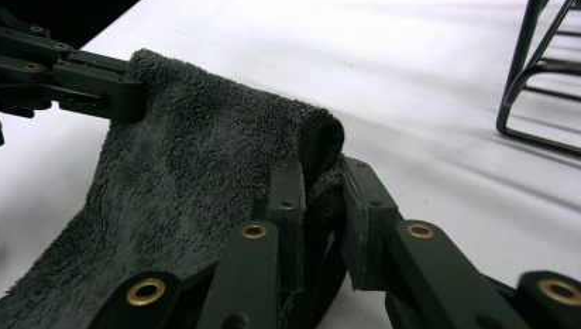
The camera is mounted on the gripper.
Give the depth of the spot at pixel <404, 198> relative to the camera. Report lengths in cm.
The depth is 15.1 cm.

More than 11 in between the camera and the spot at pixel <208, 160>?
no

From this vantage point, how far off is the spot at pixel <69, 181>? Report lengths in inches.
I'd estimate 10.0 in.

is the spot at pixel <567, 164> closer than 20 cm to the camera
yes

